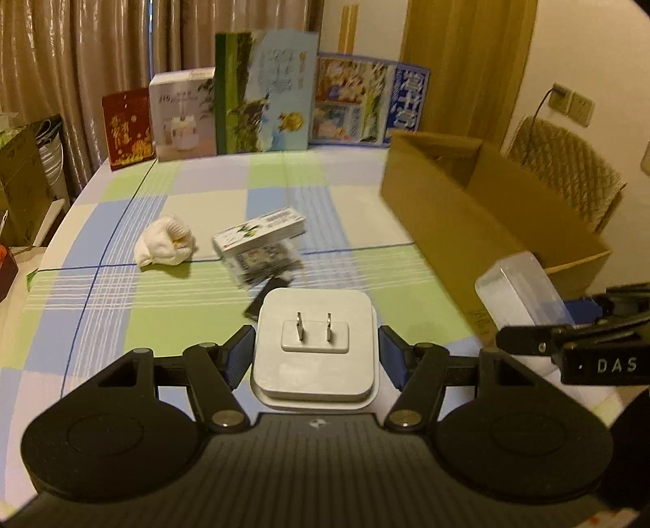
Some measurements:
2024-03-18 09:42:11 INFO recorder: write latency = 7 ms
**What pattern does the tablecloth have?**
The tablecloth has a checked plaid pattern.

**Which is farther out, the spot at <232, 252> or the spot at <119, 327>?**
the spot at <232, 252>

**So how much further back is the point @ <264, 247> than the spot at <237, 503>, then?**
13.7 inches

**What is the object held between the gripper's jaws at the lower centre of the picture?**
It is a white plug-in adapter with two metal prongs.

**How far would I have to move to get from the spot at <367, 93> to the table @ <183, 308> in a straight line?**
23.2 inches

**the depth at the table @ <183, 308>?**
12.7 inches

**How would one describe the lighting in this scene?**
Soft, fairly bright indoor lighting.

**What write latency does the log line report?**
The log line reports a write latency of 7 ms.

